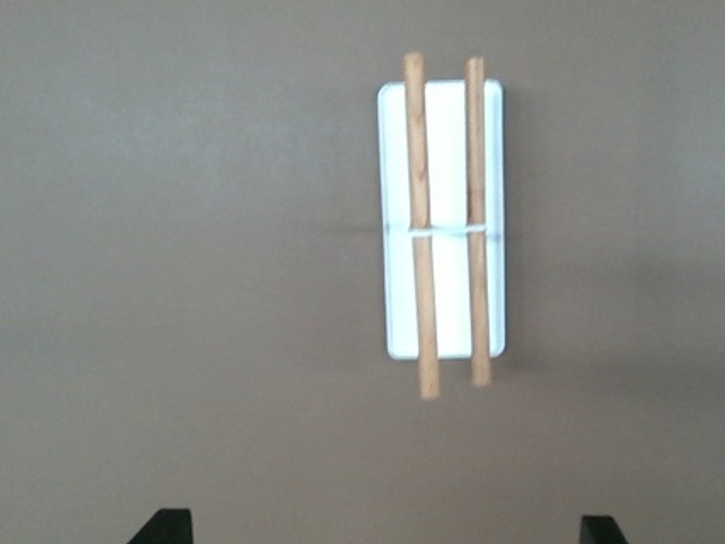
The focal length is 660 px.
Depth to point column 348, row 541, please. Roughly 61.6 centimeters from the viewpoint.
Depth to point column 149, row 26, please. Roughly 58.9 centimeters from the viewpoint.
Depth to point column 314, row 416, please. Roughly 60.8 centimeters from the viewpoint.
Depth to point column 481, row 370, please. Roughly 50.0 centimeters from the viewpoint.
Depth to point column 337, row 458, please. Roughly 60.9 centimeters from the viewpoint.
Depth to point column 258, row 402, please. Roughly 61.3 centimeters from the viewpoint.
